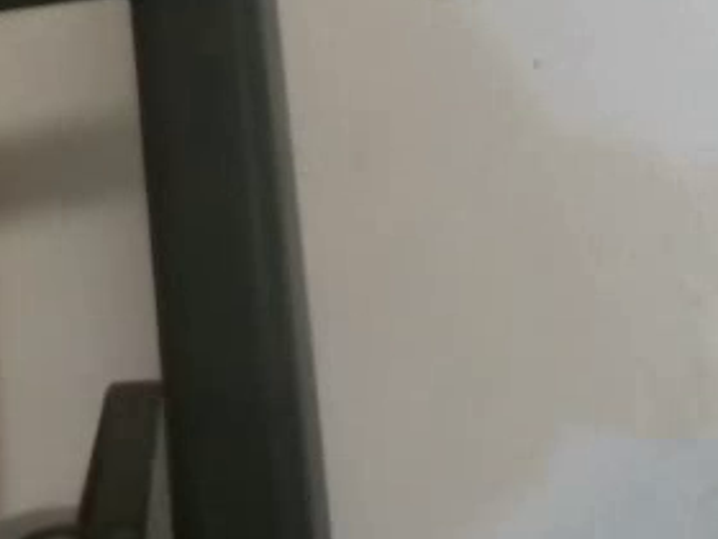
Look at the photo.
the handle bar at pixel (206, 127) compared to the spot at pixel (475, 314), nearer: The handle bar at pixel (206, 127)
viewer distance to the spot at pixel (678, 319): 222 millimetres
the spot at pixel (175, 109) camera range: 165 millimetres
